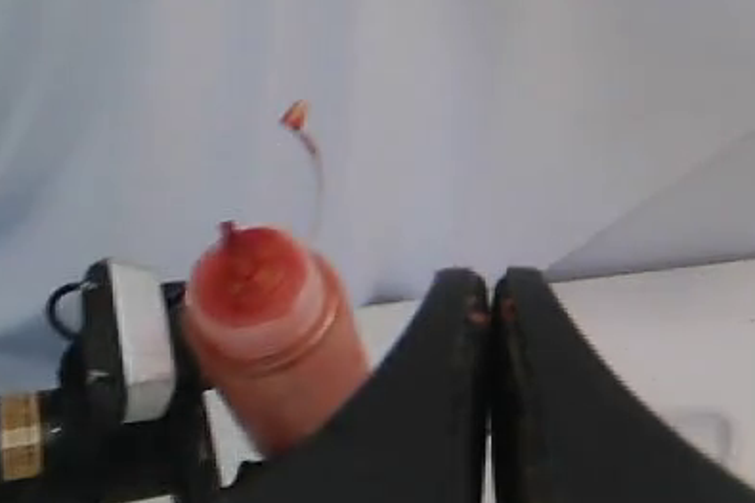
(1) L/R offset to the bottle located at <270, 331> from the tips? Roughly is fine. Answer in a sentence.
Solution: Centering the tool tip on the bottle located at <270, 331> calls for a sideways translation of 85mm to the left.
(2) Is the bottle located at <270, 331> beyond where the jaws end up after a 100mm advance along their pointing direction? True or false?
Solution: True
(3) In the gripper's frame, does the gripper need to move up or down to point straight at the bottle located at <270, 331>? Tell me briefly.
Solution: Move the gripper down.
